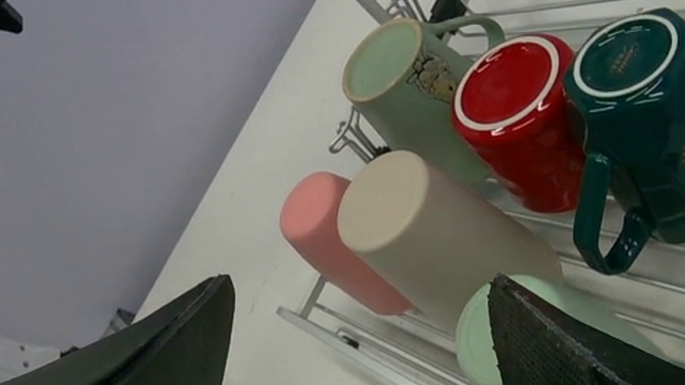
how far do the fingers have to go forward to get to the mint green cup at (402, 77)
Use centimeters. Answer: approximately 21.9 centimeters
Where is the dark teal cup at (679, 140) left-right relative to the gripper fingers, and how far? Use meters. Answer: right: 0.139 meters
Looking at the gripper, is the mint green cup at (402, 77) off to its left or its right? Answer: right
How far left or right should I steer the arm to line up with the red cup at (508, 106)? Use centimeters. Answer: right: 8.4 centimeters
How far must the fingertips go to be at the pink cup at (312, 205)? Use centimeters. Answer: approximately 22.3 centimeters
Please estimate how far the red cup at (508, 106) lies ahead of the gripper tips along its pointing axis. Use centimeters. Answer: approximately 16.8 centimeters
